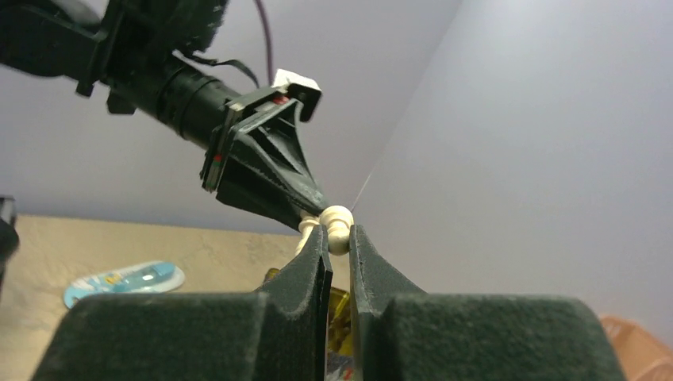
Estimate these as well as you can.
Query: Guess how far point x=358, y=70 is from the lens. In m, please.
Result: I'd estimate 0.803 m.
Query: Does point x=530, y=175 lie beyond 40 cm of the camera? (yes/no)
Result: yes
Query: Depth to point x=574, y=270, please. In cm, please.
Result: The camera is 59.7 cm from point x=574, y=270.
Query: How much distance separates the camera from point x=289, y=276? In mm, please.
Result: 89 mm.
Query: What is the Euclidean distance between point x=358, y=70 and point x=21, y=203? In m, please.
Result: approx 0.687 m
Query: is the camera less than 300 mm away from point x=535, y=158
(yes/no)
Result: no
